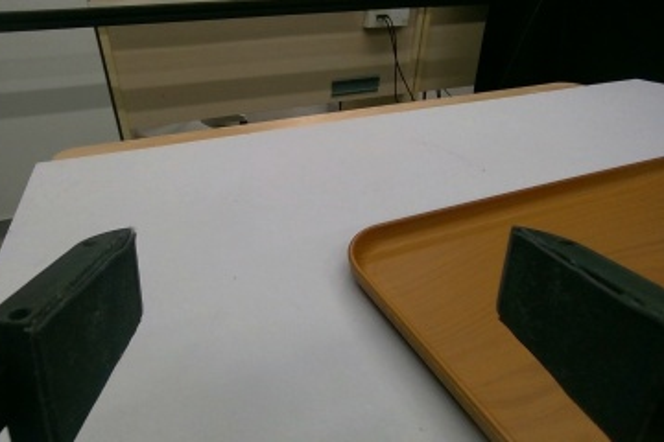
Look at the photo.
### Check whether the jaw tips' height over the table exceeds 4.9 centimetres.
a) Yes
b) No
a

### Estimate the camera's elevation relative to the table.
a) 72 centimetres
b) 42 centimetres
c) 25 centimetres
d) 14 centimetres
d

